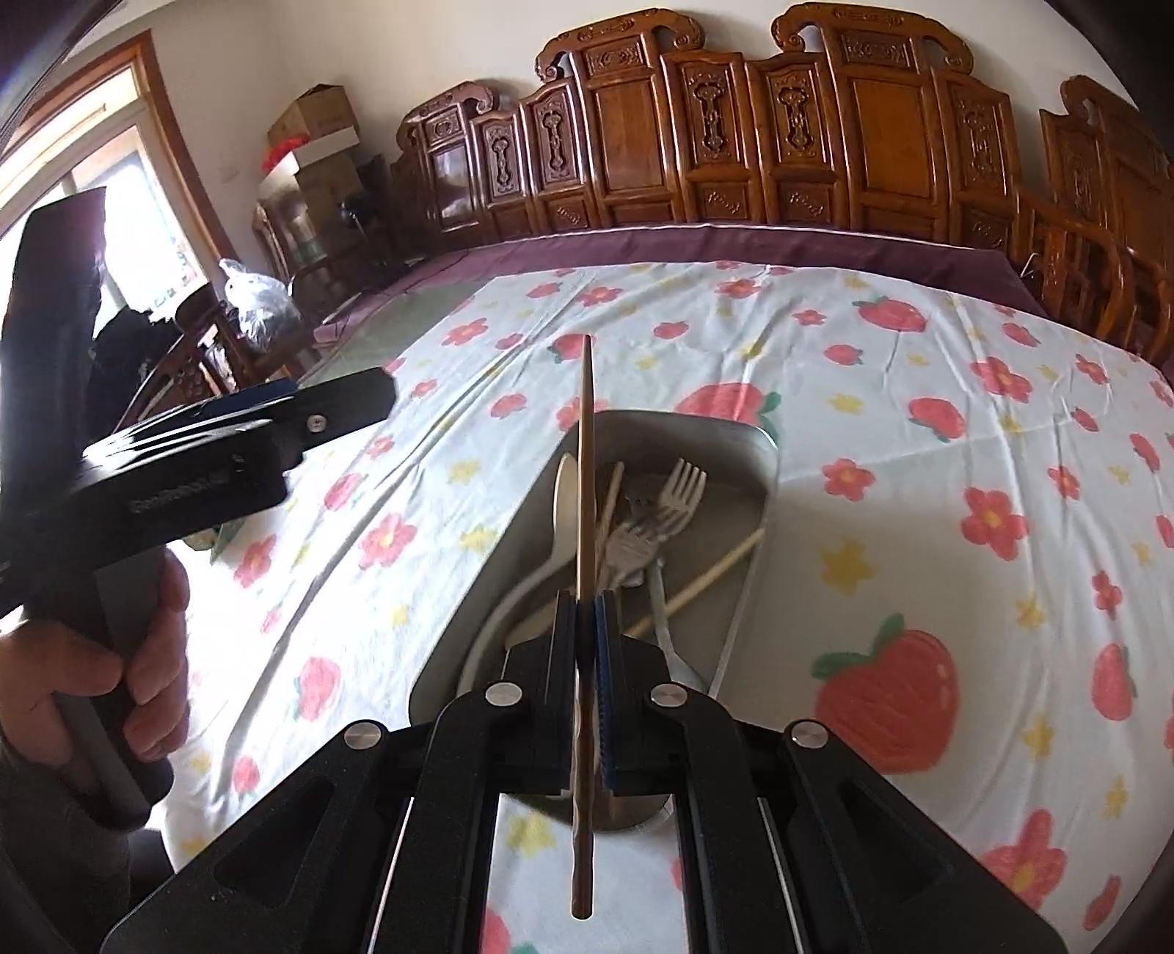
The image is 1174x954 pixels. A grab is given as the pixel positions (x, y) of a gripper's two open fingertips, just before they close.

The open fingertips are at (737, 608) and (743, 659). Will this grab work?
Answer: No

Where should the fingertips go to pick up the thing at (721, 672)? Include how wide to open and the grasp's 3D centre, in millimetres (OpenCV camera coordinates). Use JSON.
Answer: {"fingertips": [[713, 627], [766, 639]], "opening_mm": 26, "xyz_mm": [70, 62, 190]}

